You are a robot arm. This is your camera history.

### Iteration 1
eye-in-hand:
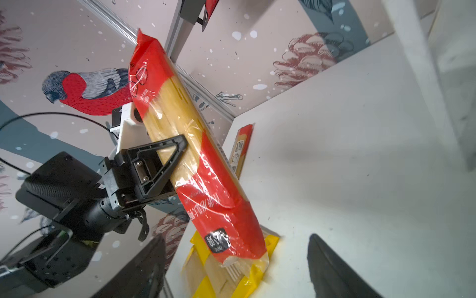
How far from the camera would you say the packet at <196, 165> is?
Around 20 cm.
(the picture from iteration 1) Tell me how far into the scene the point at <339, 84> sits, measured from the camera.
It's roughly 42 cm from the lens.
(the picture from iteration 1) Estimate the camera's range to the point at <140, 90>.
Roughly 23 cm.

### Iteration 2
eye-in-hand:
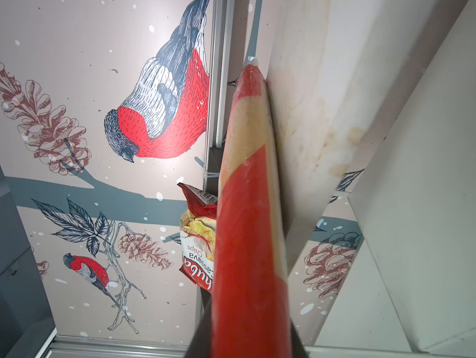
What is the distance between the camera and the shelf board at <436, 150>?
20 cm.
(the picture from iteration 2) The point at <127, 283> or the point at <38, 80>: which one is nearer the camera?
The point at <38, 80> is closest.
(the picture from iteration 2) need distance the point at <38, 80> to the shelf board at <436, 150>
Around 68 cm.
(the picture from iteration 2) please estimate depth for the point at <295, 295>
I'd estimate 72 cm.
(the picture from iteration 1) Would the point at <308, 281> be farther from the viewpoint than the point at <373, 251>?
Yes.
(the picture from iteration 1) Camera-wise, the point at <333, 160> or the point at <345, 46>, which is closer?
The point at <333, 160>, I think.
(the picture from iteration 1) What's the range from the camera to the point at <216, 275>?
That's 38 cm.
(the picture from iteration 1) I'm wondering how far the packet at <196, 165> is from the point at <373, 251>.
About 25 cm apart.
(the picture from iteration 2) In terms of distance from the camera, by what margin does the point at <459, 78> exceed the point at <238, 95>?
By about 6 cm.
